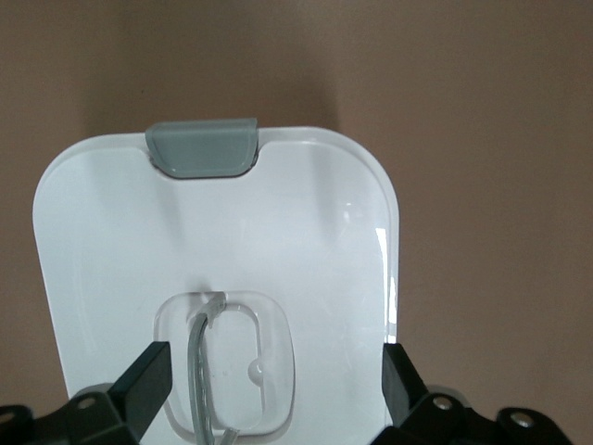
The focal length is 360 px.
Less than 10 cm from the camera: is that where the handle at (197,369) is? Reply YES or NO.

NO

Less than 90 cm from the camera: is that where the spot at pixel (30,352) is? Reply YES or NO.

YES

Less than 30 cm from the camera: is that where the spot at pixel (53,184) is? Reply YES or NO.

YES

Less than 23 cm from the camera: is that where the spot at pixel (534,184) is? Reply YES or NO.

NO

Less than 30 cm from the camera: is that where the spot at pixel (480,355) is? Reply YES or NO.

NO

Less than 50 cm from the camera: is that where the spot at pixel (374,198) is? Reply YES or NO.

YES

